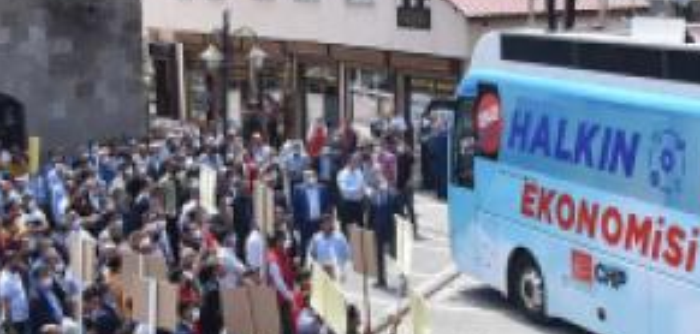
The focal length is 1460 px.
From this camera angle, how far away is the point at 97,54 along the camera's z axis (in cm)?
3087

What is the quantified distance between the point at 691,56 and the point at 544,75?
294cm

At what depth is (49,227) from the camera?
67.3ft

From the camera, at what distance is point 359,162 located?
22389mm

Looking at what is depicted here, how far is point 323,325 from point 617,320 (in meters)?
3.58

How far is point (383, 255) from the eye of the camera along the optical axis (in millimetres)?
22092

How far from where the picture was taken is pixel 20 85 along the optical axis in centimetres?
3001

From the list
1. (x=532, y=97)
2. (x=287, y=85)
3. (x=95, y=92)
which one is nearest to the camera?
(x=532, y=97)

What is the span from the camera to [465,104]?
19.3m

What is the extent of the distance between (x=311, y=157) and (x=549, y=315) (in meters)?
8.51

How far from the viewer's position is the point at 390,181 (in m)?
23.2

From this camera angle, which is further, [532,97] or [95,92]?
[95,92]

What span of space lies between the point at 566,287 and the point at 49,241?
20.1ft

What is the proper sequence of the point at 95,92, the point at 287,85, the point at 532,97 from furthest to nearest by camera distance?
the point at 287,85
the point at 95,92
the point at 532,97

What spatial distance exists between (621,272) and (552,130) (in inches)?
80.8

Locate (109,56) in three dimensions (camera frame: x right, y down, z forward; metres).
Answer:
(-5.10, -2.34, 31.04)

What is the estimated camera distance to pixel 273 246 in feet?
57.7

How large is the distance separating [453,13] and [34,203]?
1185cm

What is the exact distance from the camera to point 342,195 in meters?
22.2

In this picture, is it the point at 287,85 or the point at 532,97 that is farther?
the point at 287,85

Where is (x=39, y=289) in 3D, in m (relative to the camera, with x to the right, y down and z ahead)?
(-3.41, 1.35, 16.00)

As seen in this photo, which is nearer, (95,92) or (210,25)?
(95,92)

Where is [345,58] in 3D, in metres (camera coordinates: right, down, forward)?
(-0.12, -2.63, 35.67)
